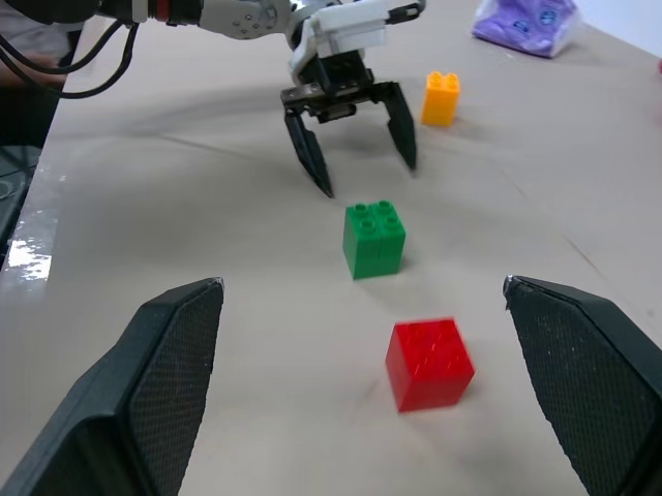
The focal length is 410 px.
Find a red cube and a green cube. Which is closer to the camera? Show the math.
Red cube: at (428, 362), depth ≈ 17.8 cm
Green cube: at (373, 242), depth ≈ 23.8 cm
Depths: 17.8 < 23.8
Answer: red cube
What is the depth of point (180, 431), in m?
0.071
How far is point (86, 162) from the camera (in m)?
0.337
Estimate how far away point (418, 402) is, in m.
0.188
